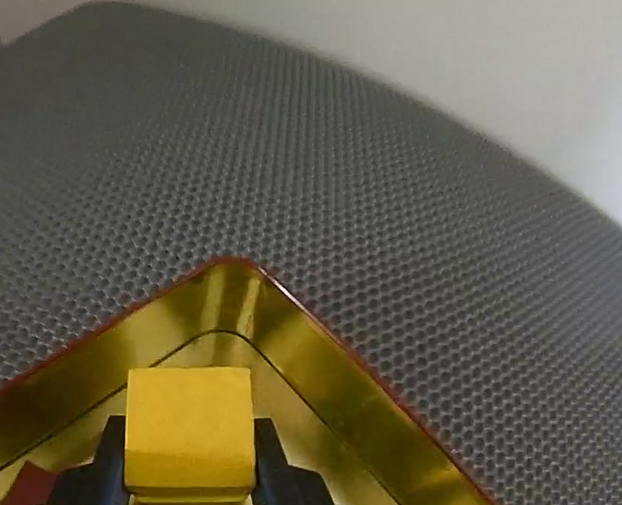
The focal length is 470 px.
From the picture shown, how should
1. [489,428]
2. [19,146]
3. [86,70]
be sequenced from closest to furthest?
[489,428] < [19,146] < [86,70]

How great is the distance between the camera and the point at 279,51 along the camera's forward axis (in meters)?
0.366

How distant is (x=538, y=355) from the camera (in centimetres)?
23.1

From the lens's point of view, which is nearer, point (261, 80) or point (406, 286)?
point (406, 286)

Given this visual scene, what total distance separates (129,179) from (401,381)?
182mm

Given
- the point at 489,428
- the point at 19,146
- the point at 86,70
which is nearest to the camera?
the point at 489,428

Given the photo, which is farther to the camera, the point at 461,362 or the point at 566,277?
the point at 566,277

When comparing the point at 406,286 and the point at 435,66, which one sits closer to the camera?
the point at 406,286

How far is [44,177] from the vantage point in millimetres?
239

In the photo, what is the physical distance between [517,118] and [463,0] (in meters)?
0.102

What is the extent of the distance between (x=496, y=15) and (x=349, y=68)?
14.4 centimetres

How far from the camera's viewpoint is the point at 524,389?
0.714 ft

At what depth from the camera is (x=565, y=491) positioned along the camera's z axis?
0.188m

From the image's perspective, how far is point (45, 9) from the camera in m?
0.490

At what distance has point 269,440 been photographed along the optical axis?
103 millimetres

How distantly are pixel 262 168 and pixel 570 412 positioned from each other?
227mm

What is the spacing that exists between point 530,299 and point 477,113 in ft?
0.580

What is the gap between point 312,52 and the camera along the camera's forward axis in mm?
396

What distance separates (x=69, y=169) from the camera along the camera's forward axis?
246mm

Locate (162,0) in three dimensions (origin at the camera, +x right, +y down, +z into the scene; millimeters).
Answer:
(-138, -271, 418)

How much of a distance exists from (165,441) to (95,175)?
199mm

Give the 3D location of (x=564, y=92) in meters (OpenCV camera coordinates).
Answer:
(0.205, -0.126, 0.309)

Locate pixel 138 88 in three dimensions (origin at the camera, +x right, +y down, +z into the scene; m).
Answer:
(-0.120, -0.124, 0.308)
